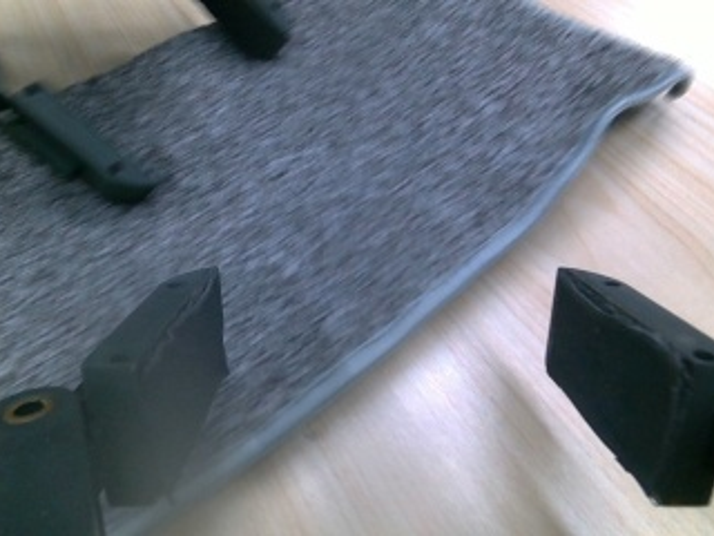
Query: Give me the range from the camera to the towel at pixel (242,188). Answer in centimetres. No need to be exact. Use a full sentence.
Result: The estimated depth of the towel at pixel (242,188) from the camera is 15 centimeters.
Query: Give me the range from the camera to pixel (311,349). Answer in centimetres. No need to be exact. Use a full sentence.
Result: The estimated depth of pixel (311,349) from the camera is 10 centimeters.
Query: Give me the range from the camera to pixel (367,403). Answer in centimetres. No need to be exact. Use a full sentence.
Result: The estimated depth of pixel (367,403) from the camera is 12 centimeters.
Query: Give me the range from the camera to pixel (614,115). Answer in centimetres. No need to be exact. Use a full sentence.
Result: The estimated depth of pixel (614,115) from the camera is 16 centimeters.
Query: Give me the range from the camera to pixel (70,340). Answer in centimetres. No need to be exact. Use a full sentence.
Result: The estimated depth of pixel (70,340) from the camera is 11 centimeters.
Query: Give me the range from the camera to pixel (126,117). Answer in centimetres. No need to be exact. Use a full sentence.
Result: The estimated depth of pixel (126,117) from the camera is 17 centimeters.
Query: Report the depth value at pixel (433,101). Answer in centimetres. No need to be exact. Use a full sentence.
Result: From the lens, pixel (433,101) is about 17 centimeters away.
